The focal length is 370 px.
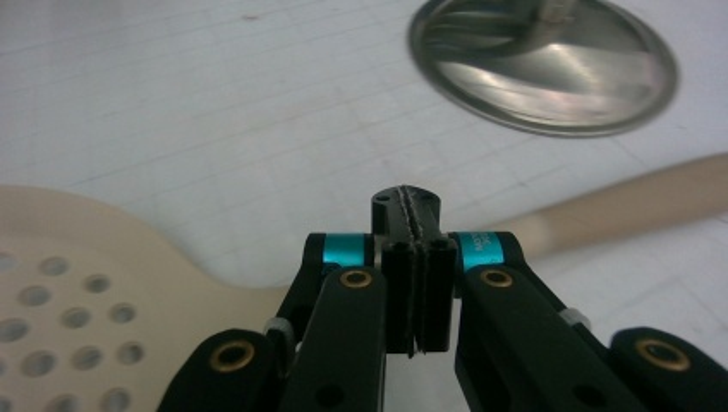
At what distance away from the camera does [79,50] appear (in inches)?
8.32

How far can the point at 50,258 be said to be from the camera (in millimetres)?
137

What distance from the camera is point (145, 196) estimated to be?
153mm

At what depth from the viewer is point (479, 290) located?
63 millimetres

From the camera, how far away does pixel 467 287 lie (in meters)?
0.065

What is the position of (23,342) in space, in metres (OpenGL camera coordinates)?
(-0.110, -0.044, -0.120)

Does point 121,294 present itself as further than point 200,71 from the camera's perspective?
No

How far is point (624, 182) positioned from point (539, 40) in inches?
3.69

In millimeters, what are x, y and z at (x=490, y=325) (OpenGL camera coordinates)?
(19, -18, -56)

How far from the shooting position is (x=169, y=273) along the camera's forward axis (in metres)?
0.133

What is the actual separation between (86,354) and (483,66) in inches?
8.27

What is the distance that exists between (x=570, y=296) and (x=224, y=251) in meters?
0.126

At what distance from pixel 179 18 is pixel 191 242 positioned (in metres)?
0.167

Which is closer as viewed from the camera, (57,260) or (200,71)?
(57,260)

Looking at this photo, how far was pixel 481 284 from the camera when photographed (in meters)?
0.064

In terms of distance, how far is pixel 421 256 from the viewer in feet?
0.232

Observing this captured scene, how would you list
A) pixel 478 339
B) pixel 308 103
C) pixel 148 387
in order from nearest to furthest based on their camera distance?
pixel 478 339 → pixel 148 387 → pixel 308 103
